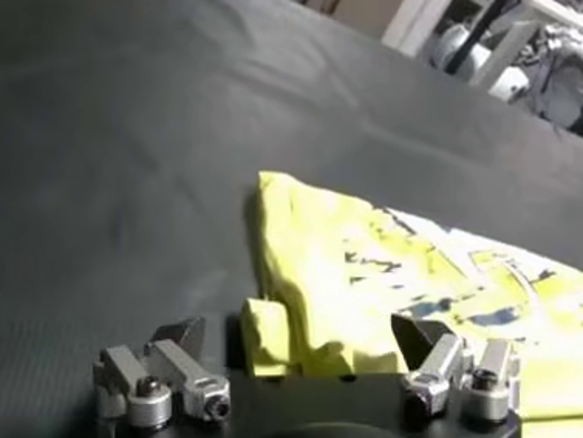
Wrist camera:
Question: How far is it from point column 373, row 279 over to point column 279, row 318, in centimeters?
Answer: about 8.2cm

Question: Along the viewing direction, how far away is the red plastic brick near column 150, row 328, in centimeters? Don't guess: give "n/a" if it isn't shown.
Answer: n/a

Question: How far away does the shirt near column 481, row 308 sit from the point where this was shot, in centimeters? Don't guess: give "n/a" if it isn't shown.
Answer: about 32.1cm

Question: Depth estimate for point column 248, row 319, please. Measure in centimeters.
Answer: about 23.4cm

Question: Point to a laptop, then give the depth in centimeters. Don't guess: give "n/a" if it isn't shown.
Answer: n/a

